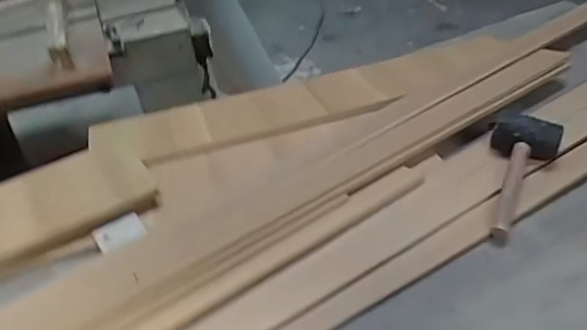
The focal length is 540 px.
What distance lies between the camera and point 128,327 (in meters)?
0.724

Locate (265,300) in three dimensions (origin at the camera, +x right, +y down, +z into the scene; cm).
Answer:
(-3.9, 18.8, 75.0)

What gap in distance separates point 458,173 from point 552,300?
0.252 m

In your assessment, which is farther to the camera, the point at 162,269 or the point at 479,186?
the point at 479,186

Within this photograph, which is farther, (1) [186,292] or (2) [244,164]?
(2) [244,164]

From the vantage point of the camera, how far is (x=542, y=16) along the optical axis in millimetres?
1338

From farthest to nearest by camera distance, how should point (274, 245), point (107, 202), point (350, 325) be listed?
1. point (107, 202)
2. point (274, 245)
3. point (350, 325)

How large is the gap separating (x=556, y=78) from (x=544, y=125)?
26.8 cm

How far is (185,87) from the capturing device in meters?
1.334

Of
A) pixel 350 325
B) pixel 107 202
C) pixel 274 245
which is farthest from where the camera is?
pixel 107 202

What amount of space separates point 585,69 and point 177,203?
34.11 inches

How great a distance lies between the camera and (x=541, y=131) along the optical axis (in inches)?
34.03

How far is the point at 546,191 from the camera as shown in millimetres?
880

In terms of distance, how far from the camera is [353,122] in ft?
3.469

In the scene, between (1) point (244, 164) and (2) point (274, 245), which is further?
(1) point (244, 164)

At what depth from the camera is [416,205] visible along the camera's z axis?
0.852 metres

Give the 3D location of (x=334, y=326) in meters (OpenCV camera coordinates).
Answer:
(0.056, 0.221, 0.736)

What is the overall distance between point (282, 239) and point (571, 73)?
71.7 centimetres

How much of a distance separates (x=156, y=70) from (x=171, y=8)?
0.180 metres

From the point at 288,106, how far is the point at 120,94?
0.481 meters

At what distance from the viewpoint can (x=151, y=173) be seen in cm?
93.6

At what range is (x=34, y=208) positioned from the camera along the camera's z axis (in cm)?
86.4

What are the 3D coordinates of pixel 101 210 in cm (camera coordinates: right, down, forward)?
(-32.3, 7.7, 90.6)
